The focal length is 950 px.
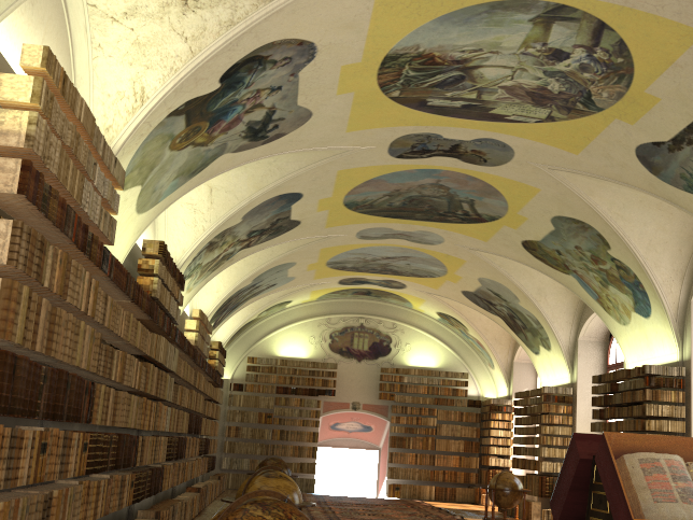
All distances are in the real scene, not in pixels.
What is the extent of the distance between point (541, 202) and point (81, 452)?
12419mm

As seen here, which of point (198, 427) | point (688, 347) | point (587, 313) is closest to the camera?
point (688, 347)

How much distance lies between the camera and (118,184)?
11314 millimetres

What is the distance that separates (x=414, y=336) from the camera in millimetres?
37440

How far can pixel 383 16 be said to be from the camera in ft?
40.5

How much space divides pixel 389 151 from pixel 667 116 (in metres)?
5.78

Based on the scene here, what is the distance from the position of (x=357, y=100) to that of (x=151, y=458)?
275 inches

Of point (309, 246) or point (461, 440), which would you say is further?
point (461, 440)

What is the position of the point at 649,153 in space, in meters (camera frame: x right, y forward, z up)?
(5.09, 15.77, 1.79)

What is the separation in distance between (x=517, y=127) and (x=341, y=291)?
1972 centimetres

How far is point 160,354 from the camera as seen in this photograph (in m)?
16.5

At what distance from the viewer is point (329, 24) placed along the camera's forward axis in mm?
12162

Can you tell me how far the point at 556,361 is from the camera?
28733 millimetres

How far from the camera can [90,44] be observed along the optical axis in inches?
444

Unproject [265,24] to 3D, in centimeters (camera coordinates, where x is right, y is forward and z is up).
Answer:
(-97, 1146, 283)

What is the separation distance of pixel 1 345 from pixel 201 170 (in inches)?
301

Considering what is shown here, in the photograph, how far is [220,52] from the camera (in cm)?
1158

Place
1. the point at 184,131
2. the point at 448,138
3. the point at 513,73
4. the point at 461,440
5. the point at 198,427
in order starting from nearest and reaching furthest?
the point at 184,131
the point at 513,73
the point at 448,138
the point at 198,427
the point at 461,440

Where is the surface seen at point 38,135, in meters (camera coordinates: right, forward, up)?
(-2.48, 7.80, 1.01)

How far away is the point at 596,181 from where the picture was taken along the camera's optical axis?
59.9 ft

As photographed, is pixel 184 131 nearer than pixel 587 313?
Yes

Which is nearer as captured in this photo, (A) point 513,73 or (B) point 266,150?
(A) point 513,73

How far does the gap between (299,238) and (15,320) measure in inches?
684
